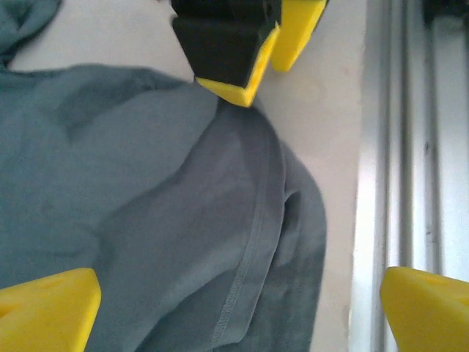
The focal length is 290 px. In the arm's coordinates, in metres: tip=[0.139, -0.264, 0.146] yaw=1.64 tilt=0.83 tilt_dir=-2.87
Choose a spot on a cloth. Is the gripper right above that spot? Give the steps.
Cloth: pixel (157, 185)
Going straight down, the gripper lands at: (277, 283)
Offset right in the picture ≈ -0.099 m
Offset up in the picture ≈ 0.081 m
Picture right, in the arm's axes = (cos(yaw), sin(yaw)) = (cos(1.64), sin(1.64)) = (-0.069, 0.998)
Picture up, in the arm's axes = (-sin(yaw), cos(yaw)) = (-0.998, -0.069)
Move = offset right × picture right + offset up × picture up = -0.099 × (-0.069, 0.998) + 0.081 × (-0.998, -0.069) = (-0.074, -0.104) m
Goal = tip + move = (0.139, -0.264) + (-0.074, -0.104) = (0.065, -0.368) m
Distance to move = √((-0.074)² + (-0.104)²) = 0.128 m
Lined up (within 0.02 m)? 0.128 ≥ 0.02, so no
